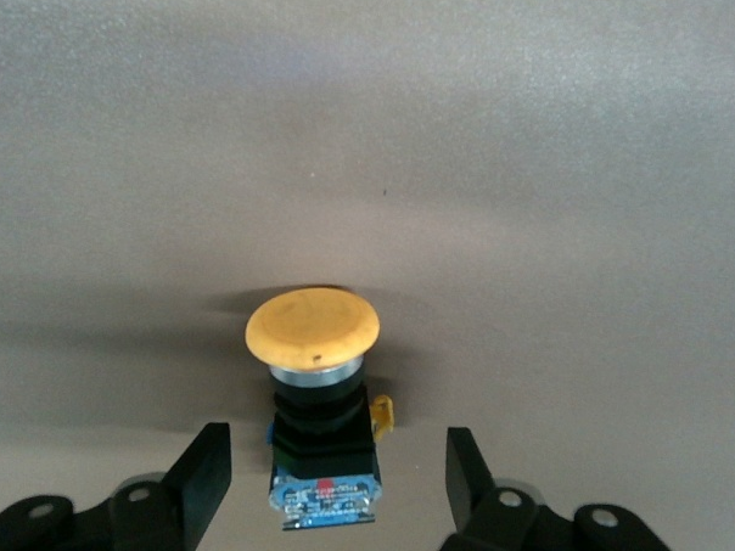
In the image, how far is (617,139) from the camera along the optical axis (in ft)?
0.470

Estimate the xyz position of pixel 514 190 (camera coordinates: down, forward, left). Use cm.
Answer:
(-2.6, 14.7, -4.6)

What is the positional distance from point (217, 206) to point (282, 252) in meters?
0.024

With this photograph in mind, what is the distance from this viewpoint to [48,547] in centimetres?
9.6

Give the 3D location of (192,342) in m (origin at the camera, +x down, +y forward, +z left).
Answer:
(0.023, 0.159, 0.059)

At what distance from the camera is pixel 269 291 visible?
0.506 ft

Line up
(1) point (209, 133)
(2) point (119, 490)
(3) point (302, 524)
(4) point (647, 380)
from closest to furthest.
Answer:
(2) point (119, 490), (1) point (209, 133), (3) point (302, 524), (4) point (647, 380)

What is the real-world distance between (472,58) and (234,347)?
11.7cm

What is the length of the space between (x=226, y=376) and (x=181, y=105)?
0.295 feet

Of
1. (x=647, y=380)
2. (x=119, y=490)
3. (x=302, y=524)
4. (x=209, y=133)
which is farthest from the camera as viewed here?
(x=647, y=380)

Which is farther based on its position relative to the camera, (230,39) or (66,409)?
(66,409)

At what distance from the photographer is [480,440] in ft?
0.609

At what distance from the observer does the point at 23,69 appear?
124 millimetres

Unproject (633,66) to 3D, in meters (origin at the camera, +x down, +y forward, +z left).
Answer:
(-0.060, 0.136, -0.077)

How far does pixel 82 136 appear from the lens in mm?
131

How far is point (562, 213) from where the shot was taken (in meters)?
0.151

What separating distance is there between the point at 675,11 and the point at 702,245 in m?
0.075

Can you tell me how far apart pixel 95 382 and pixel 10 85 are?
9.5cm

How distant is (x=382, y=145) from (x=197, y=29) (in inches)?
2.26

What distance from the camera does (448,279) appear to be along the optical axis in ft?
0.515

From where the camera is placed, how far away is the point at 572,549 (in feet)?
0.327

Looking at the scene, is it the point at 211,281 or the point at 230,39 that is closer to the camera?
the point at 230,39

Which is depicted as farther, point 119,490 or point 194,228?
point 194,228
